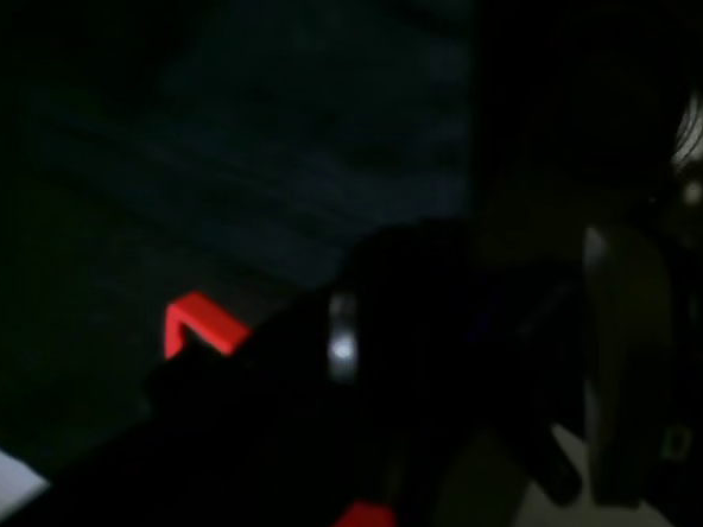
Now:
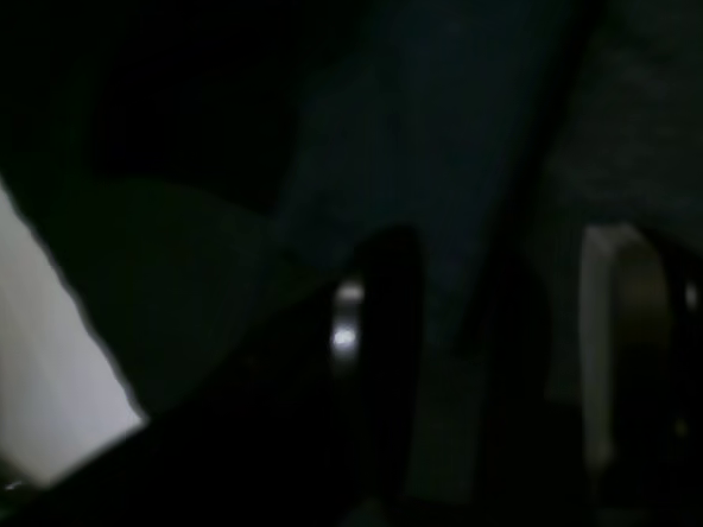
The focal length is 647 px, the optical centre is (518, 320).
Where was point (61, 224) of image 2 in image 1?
out of view
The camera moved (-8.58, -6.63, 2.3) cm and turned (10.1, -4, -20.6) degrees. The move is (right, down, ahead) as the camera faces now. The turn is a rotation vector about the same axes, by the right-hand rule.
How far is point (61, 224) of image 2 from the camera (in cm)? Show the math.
Same point in image 1: out of view, so can't triangulate
Depth ≈ 34.7 cm
